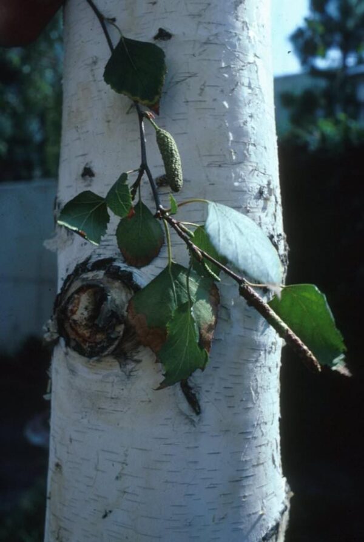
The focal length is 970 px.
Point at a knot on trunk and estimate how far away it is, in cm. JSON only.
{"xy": [94, 307], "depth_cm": 46.5}
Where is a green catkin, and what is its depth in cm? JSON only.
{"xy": [169, 158], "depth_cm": 43.8}
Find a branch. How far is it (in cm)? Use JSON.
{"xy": [252, 300], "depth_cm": 41.1}
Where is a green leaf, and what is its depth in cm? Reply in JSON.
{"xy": [168, 301], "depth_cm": 42.5}
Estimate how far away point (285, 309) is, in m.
0.433
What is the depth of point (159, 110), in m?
0.477
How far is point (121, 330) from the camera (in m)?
0.457
